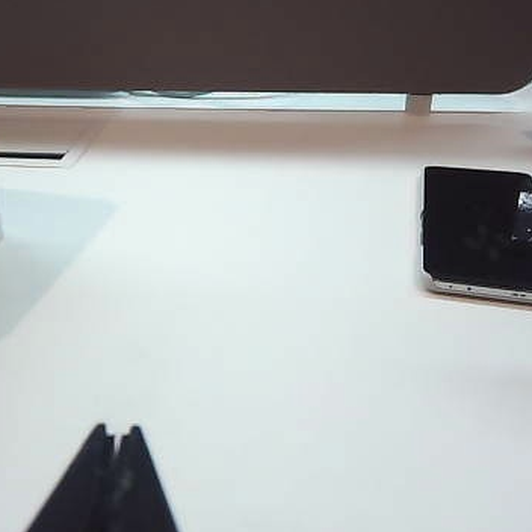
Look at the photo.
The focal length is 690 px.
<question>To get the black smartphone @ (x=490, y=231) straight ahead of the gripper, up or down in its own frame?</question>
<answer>You'd move down.</answer>
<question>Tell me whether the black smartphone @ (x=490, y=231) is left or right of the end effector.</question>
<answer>Looks like right.</answer>
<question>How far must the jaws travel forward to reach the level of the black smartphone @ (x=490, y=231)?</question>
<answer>Roughly 0.306m.</answer>
